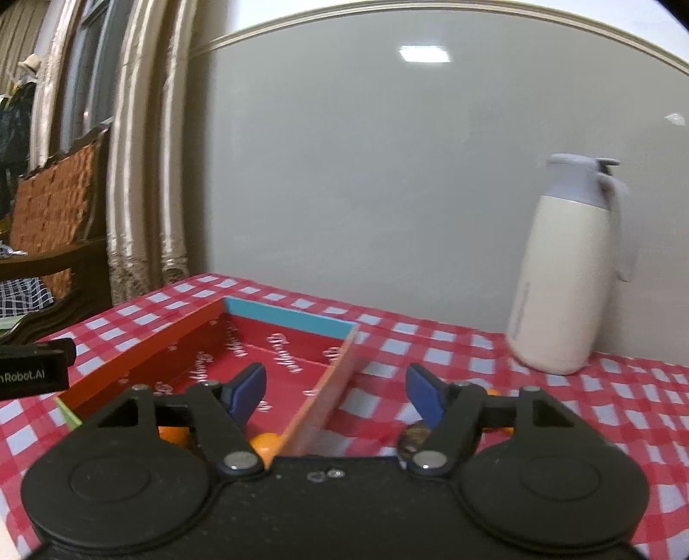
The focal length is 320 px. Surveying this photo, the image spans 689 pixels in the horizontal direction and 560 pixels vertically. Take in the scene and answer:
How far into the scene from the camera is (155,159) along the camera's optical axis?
0.576 m

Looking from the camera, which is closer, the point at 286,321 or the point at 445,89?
the point at 286,321

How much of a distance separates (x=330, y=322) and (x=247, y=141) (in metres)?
0.447

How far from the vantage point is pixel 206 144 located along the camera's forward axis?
2.024 feet

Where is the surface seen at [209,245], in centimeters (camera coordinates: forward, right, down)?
(68.5, -28.6, -10.9)

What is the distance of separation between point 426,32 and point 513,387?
535mm

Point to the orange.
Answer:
(263, 443)

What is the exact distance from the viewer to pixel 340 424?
259 millimetres

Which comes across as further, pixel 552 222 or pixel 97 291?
pixel 97 291

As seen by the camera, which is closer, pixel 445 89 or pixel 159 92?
pixel 445 89

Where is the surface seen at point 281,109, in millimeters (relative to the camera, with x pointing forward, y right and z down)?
(524, -102, -344)

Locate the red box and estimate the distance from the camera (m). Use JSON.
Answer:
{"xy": [142, 361], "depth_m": 0.248}

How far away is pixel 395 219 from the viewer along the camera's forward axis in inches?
19.63

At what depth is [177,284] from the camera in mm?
549

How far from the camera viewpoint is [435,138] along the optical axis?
0.434 meters

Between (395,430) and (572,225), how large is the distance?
0.283 m

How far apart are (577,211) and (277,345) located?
0.372 m

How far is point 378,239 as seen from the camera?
52.0 cm

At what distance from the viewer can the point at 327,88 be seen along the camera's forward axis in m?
0.478
